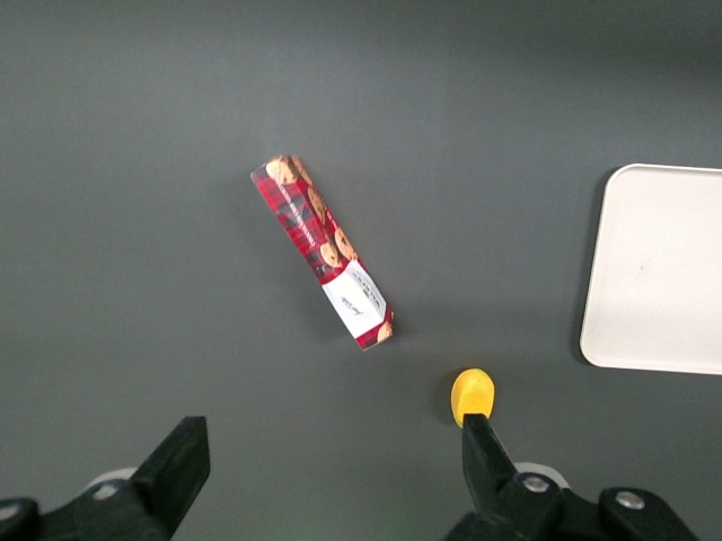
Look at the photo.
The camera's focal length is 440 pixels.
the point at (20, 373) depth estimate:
60.3 cm
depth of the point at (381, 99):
53.1 cm
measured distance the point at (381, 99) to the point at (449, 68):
8.9 cm
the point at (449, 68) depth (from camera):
52.3 cm
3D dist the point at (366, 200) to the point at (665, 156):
37.5 cm
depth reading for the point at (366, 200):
55.3 cm
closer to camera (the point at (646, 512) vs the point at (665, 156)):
The point at (646, 512)
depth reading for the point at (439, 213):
55.6 cm
